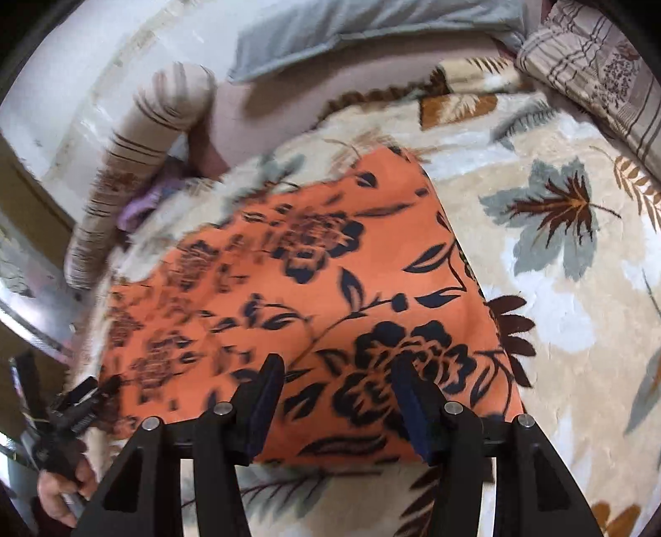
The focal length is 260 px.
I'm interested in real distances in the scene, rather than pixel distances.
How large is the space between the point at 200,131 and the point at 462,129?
19.77 inches

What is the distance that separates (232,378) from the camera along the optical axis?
15.9 centimetres

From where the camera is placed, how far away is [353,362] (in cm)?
14.1

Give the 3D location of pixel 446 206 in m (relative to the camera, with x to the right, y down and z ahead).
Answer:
(0.102, -0.056, 0.208)

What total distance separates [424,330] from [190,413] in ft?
0.583

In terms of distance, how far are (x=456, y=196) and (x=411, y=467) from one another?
216 millimetres

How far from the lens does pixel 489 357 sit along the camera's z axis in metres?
0.104

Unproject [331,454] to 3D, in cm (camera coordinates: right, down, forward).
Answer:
(0.0, 10.0, 11.2)

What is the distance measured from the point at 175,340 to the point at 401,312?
21.1cm

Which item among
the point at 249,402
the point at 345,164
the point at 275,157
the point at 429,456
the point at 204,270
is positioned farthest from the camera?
the point at 275,157

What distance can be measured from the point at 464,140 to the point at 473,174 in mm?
80

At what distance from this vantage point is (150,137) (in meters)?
0.342

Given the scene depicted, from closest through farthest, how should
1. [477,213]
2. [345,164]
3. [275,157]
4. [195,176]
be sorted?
1. [477,213]
2. [345,164]
3. [275,157]
4. [195,176]

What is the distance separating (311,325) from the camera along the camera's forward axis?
16.3cm

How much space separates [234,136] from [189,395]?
47.3 centimetres

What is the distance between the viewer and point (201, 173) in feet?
1.680

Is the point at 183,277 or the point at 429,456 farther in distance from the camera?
the point at 183,277

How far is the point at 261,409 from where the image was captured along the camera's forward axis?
3.08 inches

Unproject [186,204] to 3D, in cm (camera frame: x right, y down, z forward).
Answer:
(-30.9, -14.2, 47.8)

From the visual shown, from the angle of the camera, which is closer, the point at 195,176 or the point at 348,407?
the point at 348,407

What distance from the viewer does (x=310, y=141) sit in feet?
1.290

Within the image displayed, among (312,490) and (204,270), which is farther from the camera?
(204,270)

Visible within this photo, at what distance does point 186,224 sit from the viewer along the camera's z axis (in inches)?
16.88
